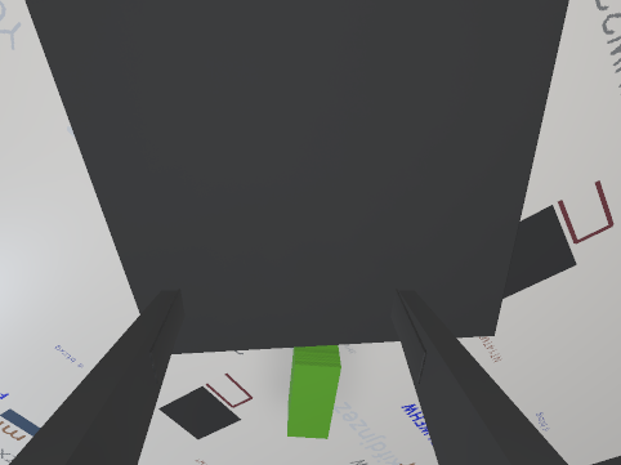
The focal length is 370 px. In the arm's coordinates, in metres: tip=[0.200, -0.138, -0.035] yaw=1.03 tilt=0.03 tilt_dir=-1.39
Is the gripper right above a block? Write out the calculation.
Block: pixel (313, 390)
Where the gripper would land: (289, 256)
Gap right in the picture ≈ 0.019 m
Gap up in the picture ≈ -0.142 m
Picture right, in the arm's axes = (cos(yaw), sin(yaw)) = (cos(1.03), sin(1.03)) = (0.515, 0.857)
Picture up, in the arm's axes = (-sin(yaw), cos(yaw)) = (-0.857, 0.515)
Move = gap right · picture right + gap up · picture up = 0.019 · (0.515, 0.857) + (-0.142) · (-0.857, 0.515) = (0.131, -0.057) m
Goal = tip + move = (0.200, -0.138) + (0.131, -0.057) = (0.331, -0.195) m
Length of the move = √(0.131² + (-0.057)²) = 0.143 m
Lined up (within 0.02 m)? 0.143 ≥ 0.02, so no
